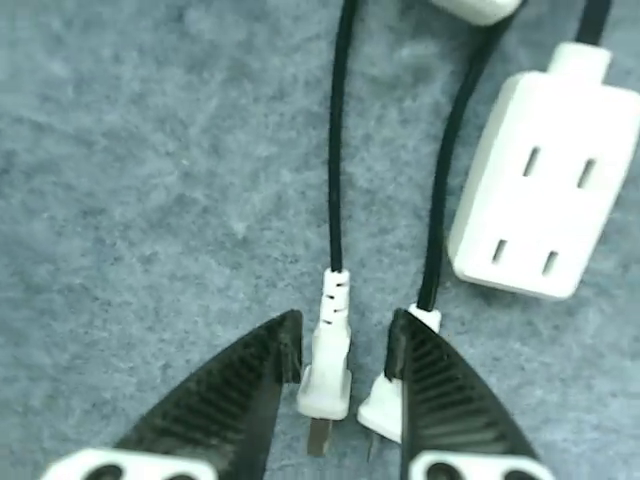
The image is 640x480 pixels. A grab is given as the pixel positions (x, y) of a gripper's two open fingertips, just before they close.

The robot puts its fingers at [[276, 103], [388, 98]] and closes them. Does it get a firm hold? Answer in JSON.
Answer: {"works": false, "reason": "misses"}

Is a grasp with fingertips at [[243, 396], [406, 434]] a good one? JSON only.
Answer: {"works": true}

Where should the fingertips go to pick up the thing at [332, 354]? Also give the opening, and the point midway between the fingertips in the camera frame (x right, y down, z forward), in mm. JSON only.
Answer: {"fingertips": [[276, 313], [389, 313]], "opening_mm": 33, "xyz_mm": [0, 21, 130]}

